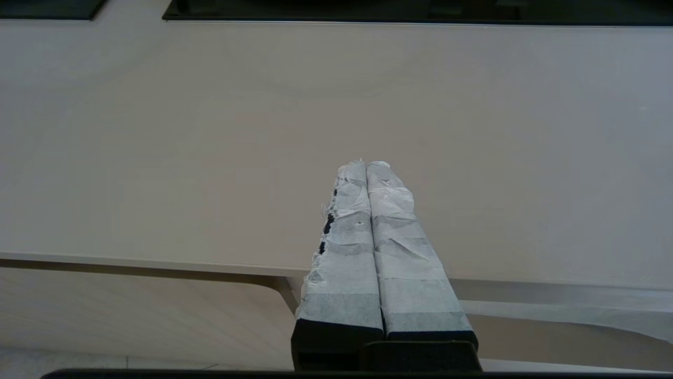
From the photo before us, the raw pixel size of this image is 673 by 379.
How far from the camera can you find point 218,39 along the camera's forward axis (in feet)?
1.217

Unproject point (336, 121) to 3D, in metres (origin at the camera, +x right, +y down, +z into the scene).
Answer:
(-0.001, -0.064, 0.301)

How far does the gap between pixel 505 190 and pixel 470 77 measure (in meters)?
0.128

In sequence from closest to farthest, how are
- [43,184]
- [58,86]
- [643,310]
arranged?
[643,310] → [43,184] → [58,86]

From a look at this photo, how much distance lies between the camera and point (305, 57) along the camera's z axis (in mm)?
349

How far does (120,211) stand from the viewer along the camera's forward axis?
0.842ft

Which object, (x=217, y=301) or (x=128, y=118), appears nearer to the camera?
(x=217, y=301)

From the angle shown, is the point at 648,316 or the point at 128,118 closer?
the point at 648,316

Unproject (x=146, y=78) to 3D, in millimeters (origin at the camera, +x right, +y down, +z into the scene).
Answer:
(-192, -116, 341)

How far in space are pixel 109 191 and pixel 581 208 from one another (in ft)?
1.174

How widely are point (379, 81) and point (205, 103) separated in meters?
0.165

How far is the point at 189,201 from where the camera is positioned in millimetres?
260

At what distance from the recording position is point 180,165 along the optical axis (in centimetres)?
28.0

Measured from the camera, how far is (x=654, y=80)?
315 mm

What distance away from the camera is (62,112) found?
1.045 feet

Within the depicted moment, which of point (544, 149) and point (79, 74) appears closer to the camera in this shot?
point (544, 149)

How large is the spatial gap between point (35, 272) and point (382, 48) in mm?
352

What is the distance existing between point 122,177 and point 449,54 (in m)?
0.323

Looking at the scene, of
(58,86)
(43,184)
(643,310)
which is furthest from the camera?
(58,86)

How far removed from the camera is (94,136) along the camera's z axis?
0.986 feet

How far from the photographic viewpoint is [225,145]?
29.0 centimetres

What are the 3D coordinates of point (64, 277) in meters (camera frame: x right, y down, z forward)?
(-0.195, 0.060, 0.242)

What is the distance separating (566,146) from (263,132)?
252 millimetres
